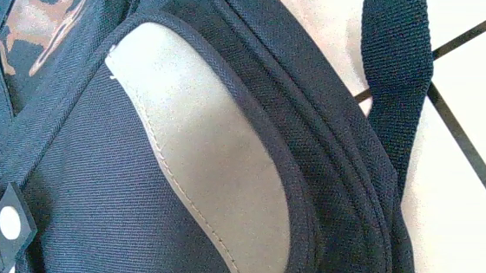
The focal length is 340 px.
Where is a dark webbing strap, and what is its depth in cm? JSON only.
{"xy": [391, 58], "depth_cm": 13.1}
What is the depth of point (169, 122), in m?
0.11
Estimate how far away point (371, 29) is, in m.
0.14
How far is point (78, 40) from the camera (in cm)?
16.4
